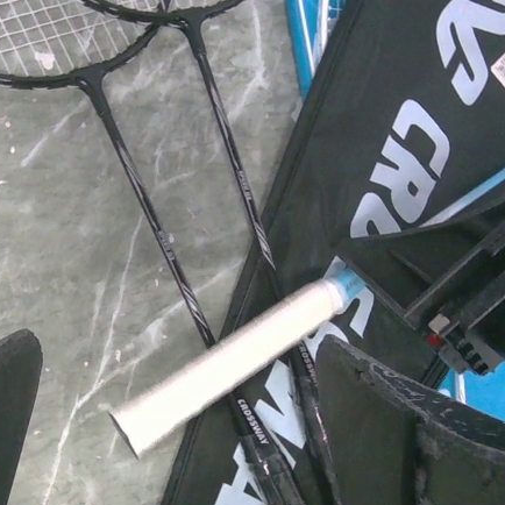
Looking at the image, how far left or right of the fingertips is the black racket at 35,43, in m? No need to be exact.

0.10 m to the left

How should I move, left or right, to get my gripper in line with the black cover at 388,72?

right

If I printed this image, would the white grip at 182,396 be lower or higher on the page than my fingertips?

lower

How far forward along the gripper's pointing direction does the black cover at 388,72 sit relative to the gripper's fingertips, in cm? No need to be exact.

roughly 27 cm

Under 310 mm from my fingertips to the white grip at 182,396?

yes

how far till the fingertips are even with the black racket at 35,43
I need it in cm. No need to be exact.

roughly 23 cm

